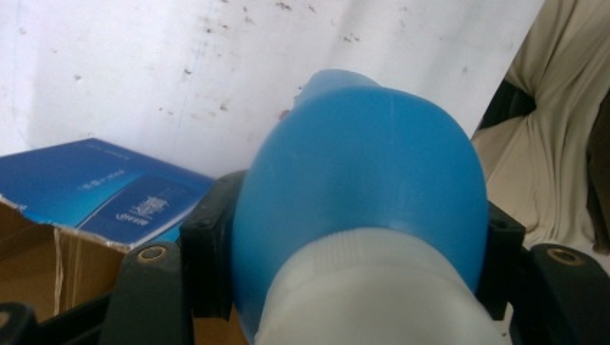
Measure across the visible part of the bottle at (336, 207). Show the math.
True size: about 6.2 cm
Opposite edges: (238, 207), (486, 207)
Size in pixels = 486 - 238 = 248 px
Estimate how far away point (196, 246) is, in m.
0.074
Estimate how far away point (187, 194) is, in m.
0.292
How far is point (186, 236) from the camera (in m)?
0.074
